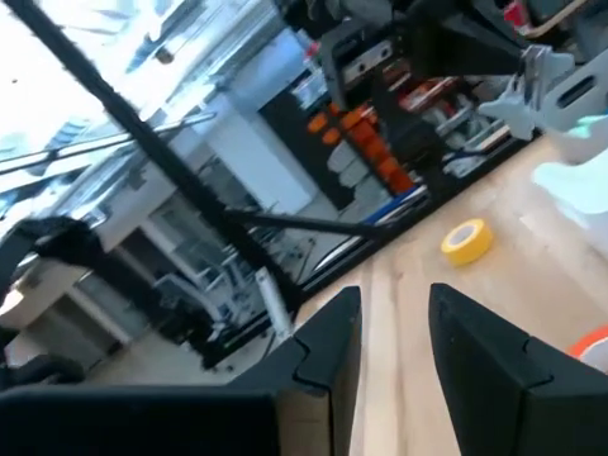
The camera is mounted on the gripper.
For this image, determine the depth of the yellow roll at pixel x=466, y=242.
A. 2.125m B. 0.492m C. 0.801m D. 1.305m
B. 0.492m
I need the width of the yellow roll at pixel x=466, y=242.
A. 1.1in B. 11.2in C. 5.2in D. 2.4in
D. 2.4in
